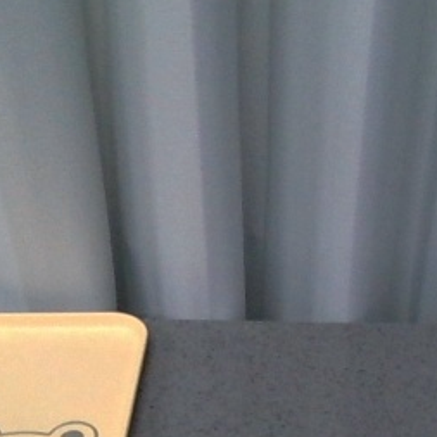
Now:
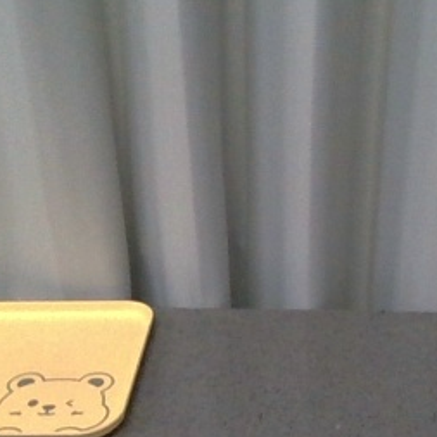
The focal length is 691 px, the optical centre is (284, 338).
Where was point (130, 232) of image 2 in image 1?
[114, 221]
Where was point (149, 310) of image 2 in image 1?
[142, 325]
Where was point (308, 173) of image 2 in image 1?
[355, 146]
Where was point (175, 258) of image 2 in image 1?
[174, 257]
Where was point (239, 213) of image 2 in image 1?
[257, 197]
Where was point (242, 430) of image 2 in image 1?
out of view
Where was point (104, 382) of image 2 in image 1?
out of view
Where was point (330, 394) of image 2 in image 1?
out of view
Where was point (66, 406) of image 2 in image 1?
out of view
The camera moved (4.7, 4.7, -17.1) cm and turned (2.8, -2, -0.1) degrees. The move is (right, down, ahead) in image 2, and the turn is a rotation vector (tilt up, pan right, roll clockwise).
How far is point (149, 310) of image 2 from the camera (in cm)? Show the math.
In image 1: (142, 325)
Lens distortion: small
Corrected for the turn = (142, 325) rotated by (-2.8, 2, 0.1) degrees = (167, 359)
Shift in y = 359 - 310 = 49 px
Pixels from centre = 359 - 338 = 21 px
Depth = (focal length * move down - pixels from centre * move ahead) / shift = (691 * 4.7 - 21 * (-17.1)) / 49 = (3247.7 - (-359.1)) / 49 = 3606.8 / 49 = 73.6 cm
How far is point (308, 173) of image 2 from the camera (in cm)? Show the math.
In image 1: (355, 146)
Lens distortion: small
Corrected for the turn = (355, 146) rotated by (-2.8, 2, 0.1) degrees = (379, 181)
Shift in x = 379 - 308 = 71 px
Pixels from centre = 379 - 284 = 95 px
Depth = (focal length * move right - pixels from centre * move ahead) / shift = (691 * 4.7 - 95 * (-17.1)) / 71 = (3247.7 - (-1624.5)) / 71 = 4872.2 / 71 = 68.6 cm
